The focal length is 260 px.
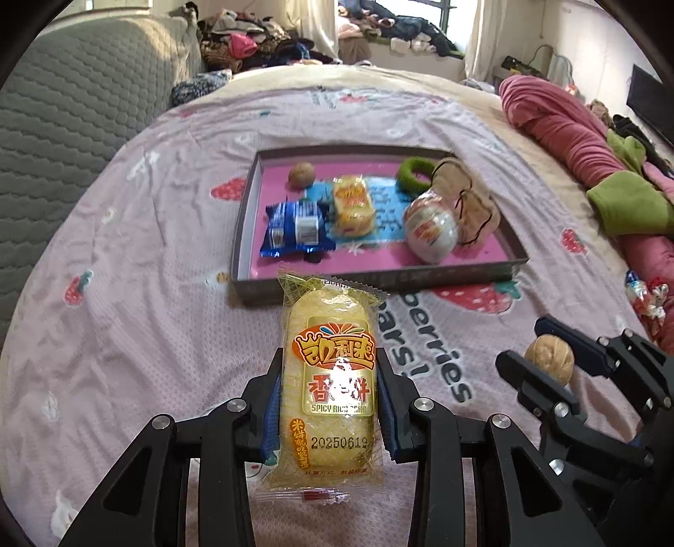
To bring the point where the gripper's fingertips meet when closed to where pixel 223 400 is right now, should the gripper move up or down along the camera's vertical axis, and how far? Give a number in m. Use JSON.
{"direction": "down", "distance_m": 0.049}

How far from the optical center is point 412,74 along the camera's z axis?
1.017 metres

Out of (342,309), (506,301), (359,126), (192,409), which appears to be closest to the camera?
(342,309)

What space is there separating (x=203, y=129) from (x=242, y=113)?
0.103m

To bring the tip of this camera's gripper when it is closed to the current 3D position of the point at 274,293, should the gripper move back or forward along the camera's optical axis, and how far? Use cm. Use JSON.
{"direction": "forward", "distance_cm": 8.7}

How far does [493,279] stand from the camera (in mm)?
242

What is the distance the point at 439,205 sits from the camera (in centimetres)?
22.9

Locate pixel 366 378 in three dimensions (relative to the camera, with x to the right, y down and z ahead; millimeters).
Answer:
(13, 35, 96)

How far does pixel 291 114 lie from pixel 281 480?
59.3 cm

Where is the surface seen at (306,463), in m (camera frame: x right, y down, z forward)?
(-0.010, 0.063, 0.078)

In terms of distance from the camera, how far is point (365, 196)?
0.873 feet

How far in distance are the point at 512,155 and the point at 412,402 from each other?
623mm

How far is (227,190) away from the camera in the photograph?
31.6 centimetres

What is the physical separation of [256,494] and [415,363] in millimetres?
156

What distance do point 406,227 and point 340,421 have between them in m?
0.199

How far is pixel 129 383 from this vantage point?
0.162m

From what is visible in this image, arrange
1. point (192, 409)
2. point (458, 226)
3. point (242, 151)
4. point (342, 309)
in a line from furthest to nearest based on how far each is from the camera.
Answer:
point (242, 151)
point (458, 226)
point (192, 409)
point (342, 309)

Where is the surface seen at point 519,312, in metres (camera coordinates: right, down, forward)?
(0.194, 0.025, 0.220)

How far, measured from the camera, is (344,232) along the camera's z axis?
0.842 feet

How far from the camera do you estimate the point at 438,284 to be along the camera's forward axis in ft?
0.773

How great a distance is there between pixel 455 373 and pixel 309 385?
148 millimetres

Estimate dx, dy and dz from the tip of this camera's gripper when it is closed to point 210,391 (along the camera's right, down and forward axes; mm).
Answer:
(-93, 44, 42)

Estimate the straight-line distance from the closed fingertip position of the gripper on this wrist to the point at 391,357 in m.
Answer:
0.086

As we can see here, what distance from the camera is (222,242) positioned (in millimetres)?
264

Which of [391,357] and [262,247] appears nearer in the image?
[391,357]

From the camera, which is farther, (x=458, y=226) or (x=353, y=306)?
(x=458, y=226)

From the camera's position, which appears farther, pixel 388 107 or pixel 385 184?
pixel 388 107
